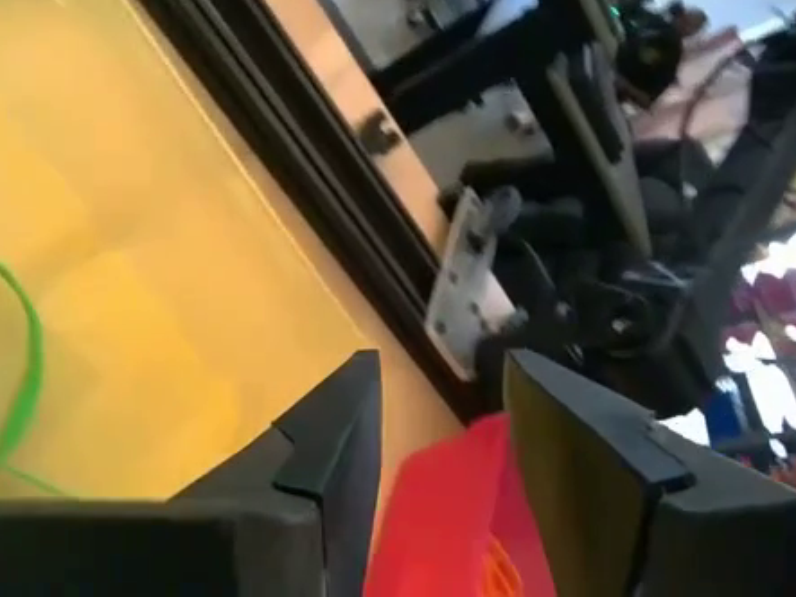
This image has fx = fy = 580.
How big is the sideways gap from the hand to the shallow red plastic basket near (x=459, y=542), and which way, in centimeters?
2.1 centimeters to the right or so.
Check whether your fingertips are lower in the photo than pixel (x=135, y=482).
No.
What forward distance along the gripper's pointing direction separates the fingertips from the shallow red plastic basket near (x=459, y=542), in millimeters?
Roughly 100 millimeters ahead of the tips.
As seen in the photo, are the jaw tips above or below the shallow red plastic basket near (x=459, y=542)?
In the photo, the jaw tips are above the shallow red plastic basket near (x=459, y=542).
